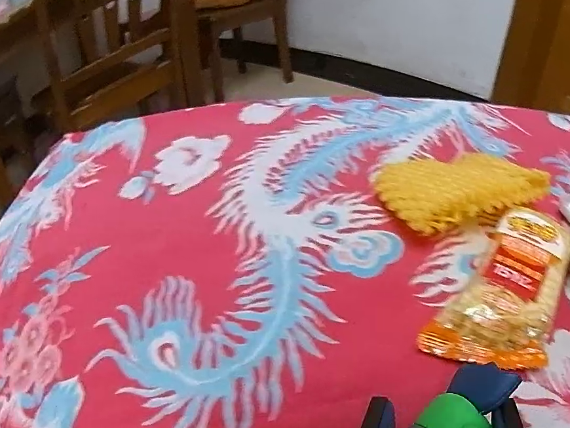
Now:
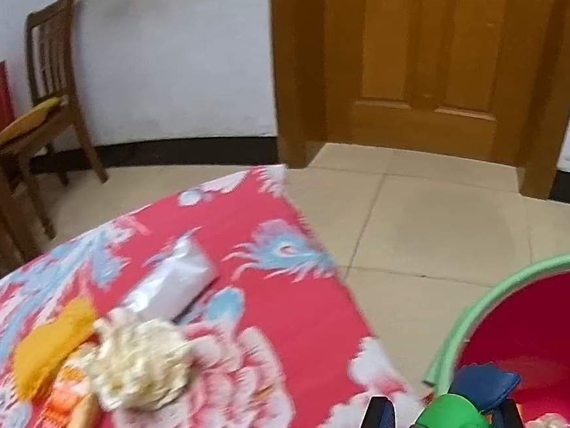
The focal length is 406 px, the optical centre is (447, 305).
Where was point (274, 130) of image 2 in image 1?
[485, 94]
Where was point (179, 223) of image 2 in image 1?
[561, 140]
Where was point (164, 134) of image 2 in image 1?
[367, 59]
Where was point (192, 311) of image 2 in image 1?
out of view
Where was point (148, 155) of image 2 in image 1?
[343, 73]
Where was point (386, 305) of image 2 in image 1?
hidden
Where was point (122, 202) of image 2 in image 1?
hidden
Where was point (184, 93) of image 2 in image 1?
[403, 27]
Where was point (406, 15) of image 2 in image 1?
out of view
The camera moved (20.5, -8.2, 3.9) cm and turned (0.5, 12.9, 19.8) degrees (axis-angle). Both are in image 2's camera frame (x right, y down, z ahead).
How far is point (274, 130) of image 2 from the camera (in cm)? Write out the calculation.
Match in image 1: (485, 94)
Lens distortion: too large to triangulate
Estimated depth: about 127.1 cm
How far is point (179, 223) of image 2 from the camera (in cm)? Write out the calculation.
Match in image 1: (561, 140)
Lens distortion: too large to triangulate
Estimated depth: about 29.0 cm
